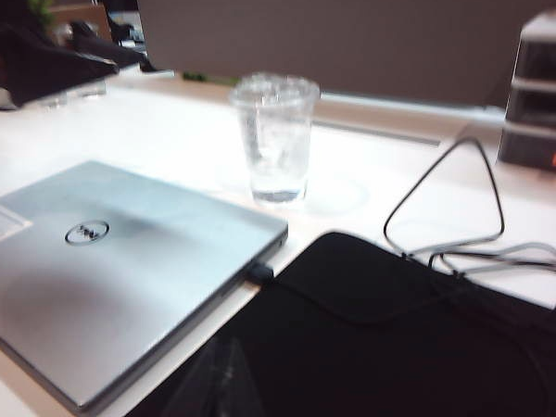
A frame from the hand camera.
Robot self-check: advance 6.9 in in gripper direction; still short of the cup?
yes
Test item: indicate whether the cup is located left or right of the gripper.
right
